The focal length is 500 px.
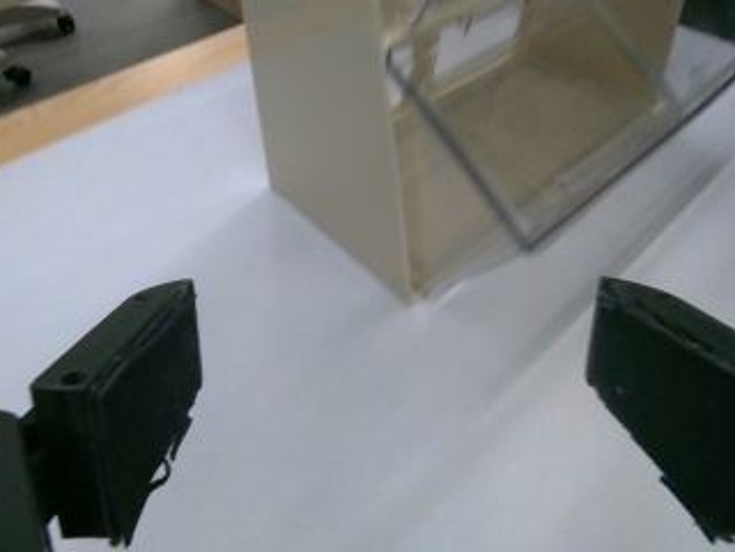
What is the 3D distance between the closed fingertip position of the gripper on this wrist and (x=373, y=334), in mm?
142

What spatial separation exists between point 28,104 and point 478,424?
5.458 feet

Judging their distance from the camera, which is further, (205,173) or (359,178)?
(205,173)

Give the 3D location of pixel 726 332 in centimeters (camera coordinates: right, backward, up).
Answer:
(5.3, -7.5, -0.8)

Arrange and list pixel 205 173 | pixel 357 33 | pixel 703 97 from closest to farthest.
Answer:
1. pixel 357 33
2. pixel 703 97
3. pixel 205 173

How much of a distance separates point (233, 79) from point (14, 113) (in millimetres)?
181

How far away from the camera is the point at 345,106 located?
0.710 feet

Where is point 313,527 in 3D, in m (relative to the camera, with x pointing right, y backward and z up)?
(-0.022, -0.198, -0.101)

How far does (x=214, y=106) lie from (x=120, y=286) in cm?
17.4

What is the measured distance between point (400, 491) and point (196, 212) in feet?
0.657

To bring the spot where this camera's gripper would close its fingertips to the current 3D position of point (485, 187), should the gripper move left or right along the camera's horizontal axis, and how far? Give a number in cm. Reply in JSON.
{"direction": "right", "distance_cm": 4.0}

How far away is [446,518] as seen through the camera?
202 mm

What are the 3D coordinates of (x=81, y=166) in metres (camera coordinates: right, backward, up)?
(-0.195, -0.328, 0.074)

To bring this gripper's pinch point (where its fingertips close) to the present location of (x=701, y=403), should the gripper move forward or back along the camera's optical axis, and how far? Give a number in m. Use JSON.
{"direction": "back", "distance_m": 0.041}

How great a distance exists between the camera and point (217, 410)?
8.90 inches

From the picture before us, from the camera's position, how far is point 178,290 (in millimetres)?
87

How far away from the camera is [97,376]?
0.206ft

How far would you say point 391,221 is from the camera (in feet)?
0.777

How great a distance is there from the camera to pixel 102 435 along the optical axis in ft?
0.203

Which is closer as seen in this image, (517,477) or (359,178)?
(517,477)

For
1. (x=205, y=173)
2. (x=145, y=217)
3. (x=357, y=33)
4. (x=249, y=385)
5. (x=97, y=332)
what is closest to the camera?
(x=97, y=332)

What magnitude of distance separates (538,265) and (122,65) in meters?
1.658

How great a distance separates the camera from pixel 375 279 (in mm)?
277

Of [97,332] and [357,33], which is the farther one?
[357,33]

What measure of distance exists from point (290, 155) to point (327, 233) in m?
0.049

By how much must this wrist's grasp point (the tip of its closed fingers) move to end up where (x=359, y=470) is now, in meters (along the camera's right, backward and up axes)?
(-0.007, -0.099, -0.075)

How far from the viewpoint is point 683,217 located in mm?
316
